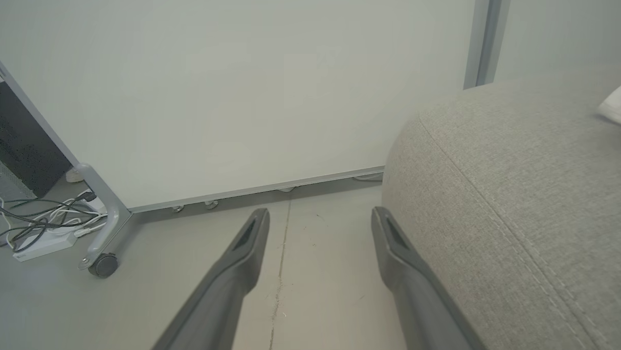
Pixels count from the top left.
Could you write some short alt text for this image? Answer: Two gripper fingers point across a pale floor toward a white panel, with grey upholstered furniture on the right and tangled cables on the left.
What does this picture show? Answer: It shows a gripper's view of a pale floor with a crack or seam running along it, a large white panel in a metal frame on a wheeled foot, a rounded grey fabric seat on the right, and a jumble of cables and a power strip on the left.
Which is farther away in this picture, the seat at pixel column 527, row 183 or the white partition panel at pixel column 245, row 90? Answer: the white partition panel
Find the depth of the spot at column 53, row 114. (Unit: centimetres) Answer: 54.1 centimeters
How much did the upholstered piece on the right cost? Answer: The photo gives no sign of its price, so I can't tell.
